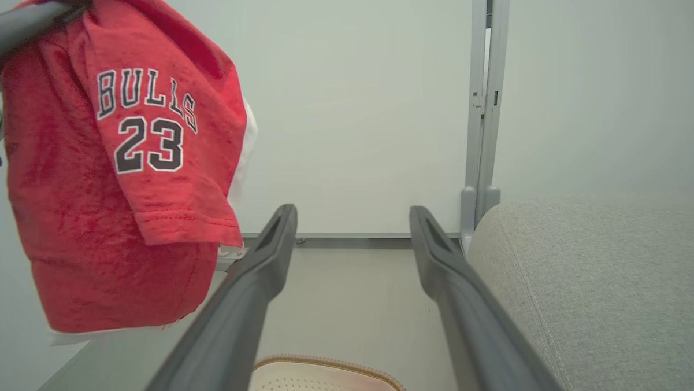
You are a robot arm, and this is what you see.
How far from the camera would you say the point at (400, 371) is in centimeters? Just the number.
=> 59.9
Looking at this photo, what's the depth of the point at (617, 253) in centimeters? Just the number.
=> 33.5
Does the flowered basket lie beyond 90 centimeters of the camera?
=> Can't see any flowered basket.
